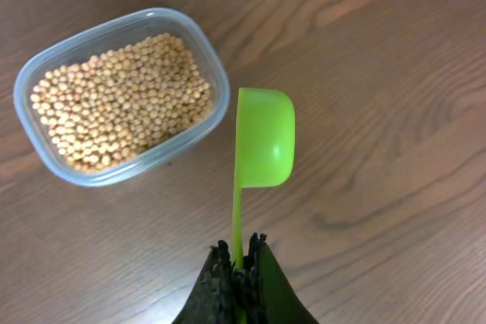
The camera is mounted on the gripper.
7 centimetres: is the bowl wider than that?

Yes

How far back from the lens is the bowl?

~25.4 centimetres

